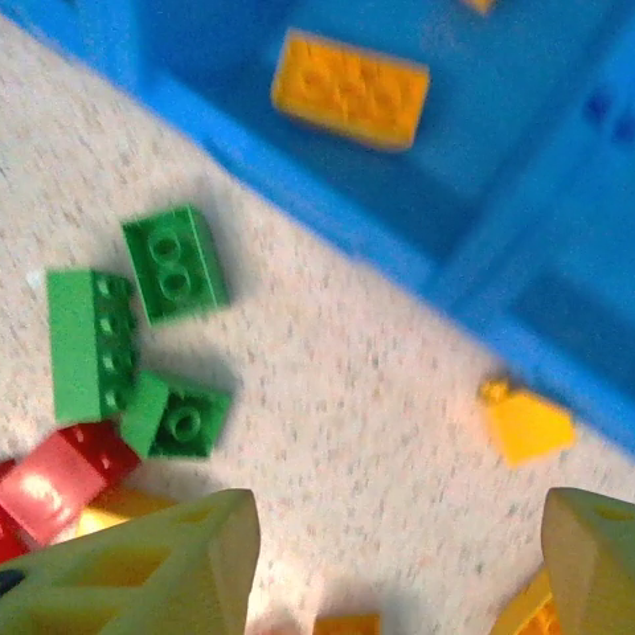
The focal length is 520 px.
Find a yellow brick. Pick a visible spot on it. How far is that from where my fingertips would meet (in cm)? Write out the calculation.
Where the fingertips would meet: pixel (399, 515), depth ≈ 9.3 cm
Yellow brick: pixel (365, 95), depth ≈ 22.5 cm
Forward = object depth − fingertip depth = 22.5 − 9.3 = 13.2 cm
Right of the fingertips ≈ -1.3 cm
Down from the fingertips ≈ -13.4 cm
Total distance = √(forward² + right² + down²) = √(13.2² + (-1.3)² + (-13.4)²) = 18.9 cm
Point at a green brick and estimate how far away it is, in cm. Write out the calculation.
Location: (171, 245)
Edge pixels: (161, 213), (189, 312)
Span in pixels = √((189 − 161)² + (312 − 213)²) = 103 px
Real span ≈ 4.5 cm
Depth = focal length × real span ÷ span in pixels = 520 × 4.5 ÷ 103 = 22.7 cm
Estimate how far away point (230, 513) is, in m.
0.08
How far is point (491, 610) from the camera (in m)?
0.25
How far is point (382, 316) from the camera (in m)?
0.25
